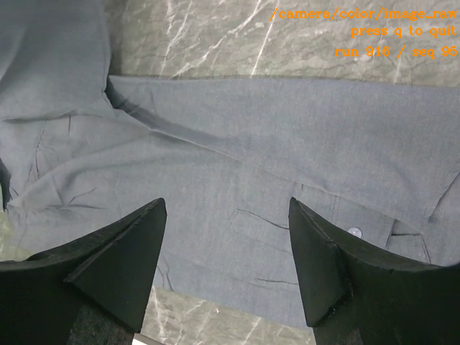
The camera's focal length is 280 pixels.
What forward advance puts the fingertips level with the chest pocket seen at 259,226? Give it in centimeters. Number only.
6.3

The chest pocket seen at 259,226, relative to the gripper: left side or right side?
right

